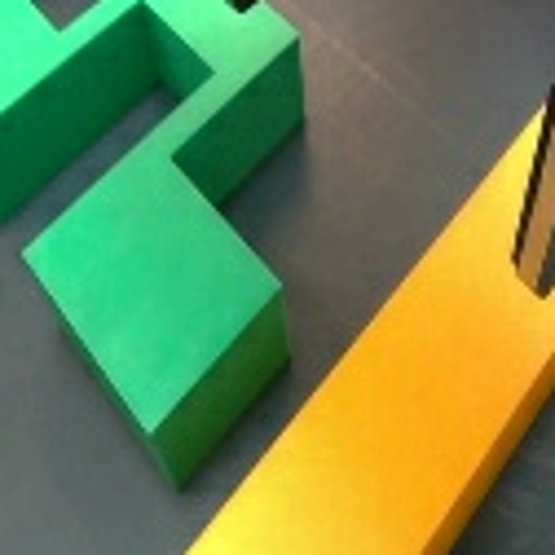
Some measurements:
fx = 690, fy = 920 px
What's the range from the camera to pixel (460, 389) in cm? Round it. 16 centimeters.
Work out how far pixel (200, 257) is from the camera's viewpoint. Measure in cm. Round it. 19 centimeters or so.
Say the depth of pixel (363, 187). Measure in cm. Round it. Close to 24 centimeters.
Checking: how far is pixel (200, 257) from pixel (363, 187) in cm? Round it. Approximately 7 centimeters.
Kindly provide the distance between pixel (6, 209) and pixel (460, 389). Measure in cm. Round it. Somewhere around 16 centimeters.
Does pixel (372, 477) appear deeper in the image than pixel (6, 209)? Answer yes or no. no
What depth would a depth sensor at the camera report for pixel (147, 376) in cm? Round it. I'd say 18 centimeters.
What distance separates pixel (231, 107) from the camera in cm? Round it. The depth is 22 centimeters.
